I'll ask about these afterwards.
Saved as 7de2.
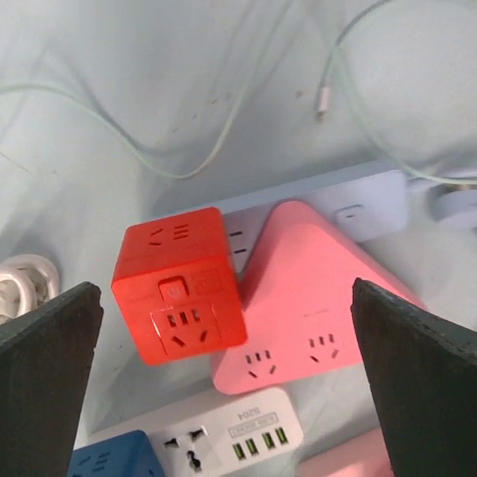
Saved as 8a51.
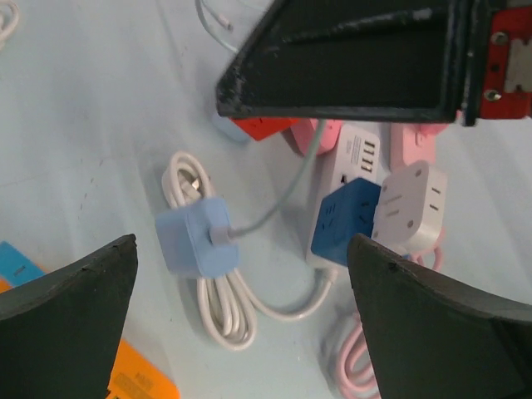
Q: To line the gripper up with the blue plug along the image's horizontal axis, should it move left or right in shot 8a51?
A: Right.
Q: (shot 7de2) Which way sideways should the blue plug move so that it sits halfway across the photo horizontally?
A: Right.
